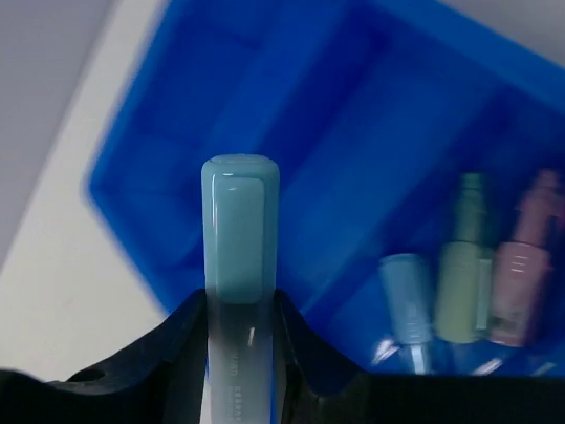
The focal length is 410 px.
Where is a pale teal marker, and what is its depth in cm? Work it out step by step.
Location: (239, 284)
Opposite edges: (208, 304), (272, 304)
Apparent size = 272 − 208 = 64 px
Real size ≈ 2.1 cm
Depth = focal length × real size ÷ apparent size = 410 × 2.1 ÷ 64 = 13.5 cm
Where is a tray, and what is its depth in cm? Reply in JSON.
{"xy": [227, 94], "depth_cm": 29.7}
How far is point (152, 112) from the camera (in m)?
0.270
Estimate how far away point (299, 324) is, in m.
0.110
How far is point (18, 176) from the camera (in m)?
0.473
